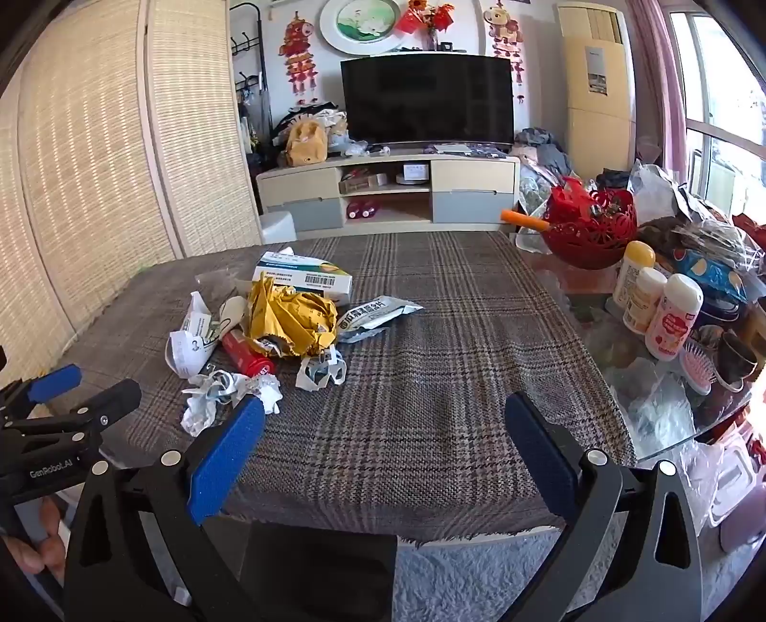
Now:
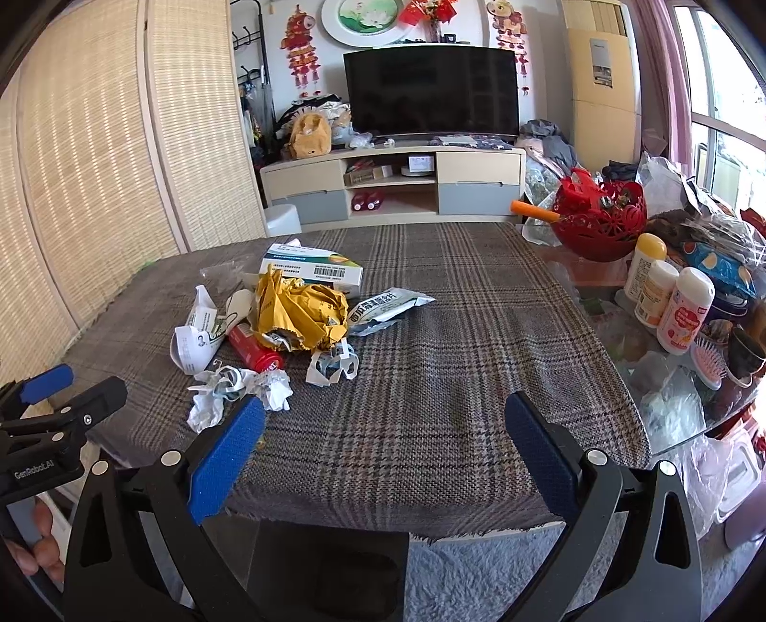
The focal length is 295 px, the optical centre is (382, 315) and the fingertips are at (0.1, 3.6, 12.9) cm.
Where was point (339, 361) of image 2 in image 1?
[327, 367]
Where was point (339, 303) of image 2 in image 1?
[328, 310]
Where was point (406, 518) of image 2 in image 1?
[391, 520]
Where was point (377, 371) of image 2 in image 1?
[365, 377]
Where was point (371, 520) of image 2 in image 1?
[358, 521]
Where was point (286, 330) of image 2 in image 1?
[276, 336]
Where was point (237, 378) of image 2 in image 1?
[229, 381]
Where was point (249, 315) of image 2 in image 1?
[241, 321]
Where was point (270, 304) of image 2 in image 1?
[261, 311]
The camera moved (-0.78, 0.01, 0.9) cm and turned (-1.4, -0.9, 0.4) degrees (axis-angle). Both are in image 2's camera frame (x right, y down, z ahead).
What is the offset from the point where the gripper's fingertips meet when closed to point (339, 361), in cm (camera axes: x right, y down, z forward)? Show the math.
Same point in image 1: (327, 367)
Lens distortion: small
With the camera's turn undone = (327, 367) rotated by (1.4, 0.9, -0.4) degrees = (332, 360)
Parallax in x = 332 − 339 = -7 px, too small to triangulate
Depth ≈ 26.7 cm
Right of the camera ≈ -4.0 cm
Down from the camera ≈ 4.3 cm
Offset = (right, down, depth) − fingertips = (-4.0, 4.3, 26.7) − (0.1, 3.6, 12.9) = (-4.1, 0.7, 13.8) cm
Between the fingers? no
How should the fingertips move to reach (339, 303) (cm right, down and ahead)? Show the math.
Same point in image 1: (328, 310)
Lens distortion: small
With the camera's turn undone = (328, 310) rotated by (1.4, 0.9, -0.4) degrees = (333, 303)
Parallax in x = 333 − 339 = -6 px, too small to triangulate
Depth ≈ 29.9 cm
Right of the camera = (x − centre x) × depth ÷ focal length = (339 − 382) × 29.9 ÷ 295 = -4.4 cm
Down from the camera = (y − centre y) × depth ÷ focal length = (303 − 315) × 29.9 ÷ 295 = -1.2 cm
Offset = (right, down, depth) − fingertips = (-4.4, -1.2, 29.9) − (0.1, 3.6, 12.9) = (-4.5, -4.8, 17.0) cm
Between the fingers? no
